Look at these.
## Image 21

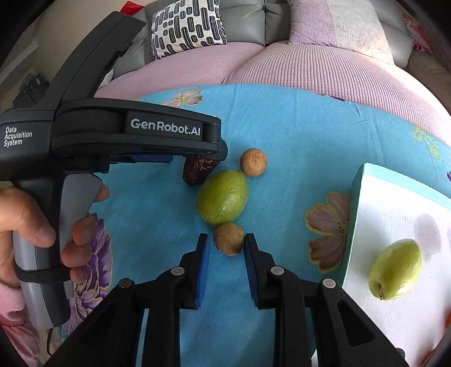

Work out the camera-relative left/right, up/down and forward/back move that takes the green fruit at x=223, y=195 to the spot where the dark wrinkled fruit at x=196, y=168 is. Left 25 millimetres / up 25 millimetres / forward 34 millimetres
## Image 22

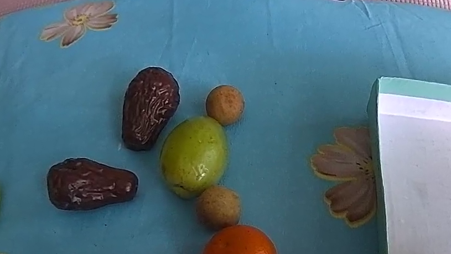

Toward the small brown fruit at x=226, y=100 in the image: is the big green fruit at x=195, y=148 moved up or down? Up
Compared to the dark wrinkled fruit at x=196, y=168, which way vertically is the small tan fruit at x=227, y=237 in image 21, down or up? Down
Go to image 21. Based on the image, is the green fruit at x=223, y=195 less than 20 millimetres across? No
